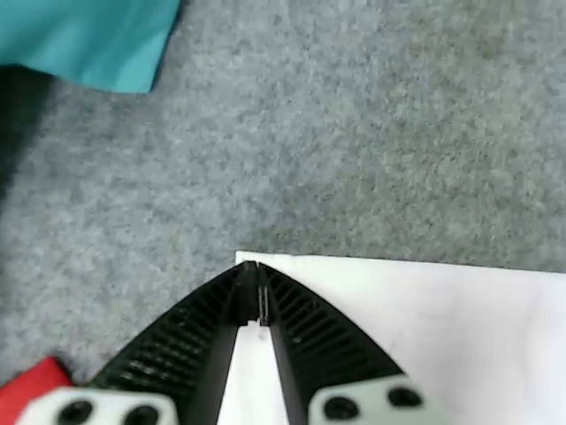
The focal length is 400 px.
Prompt: How far off is the white shirt at [424, 336] from whoever took this picture (cm)? Leave out the unit.
Response: 13.2

Prompt: How far away from the viewer does the surface at [374, 153] sit (cm)? Leave out the unit.
Response: 12.8

Prompt: what is distance of the surface at [241, 218] to the camera
(in cm) Leave out the unit.
Response: 12.8

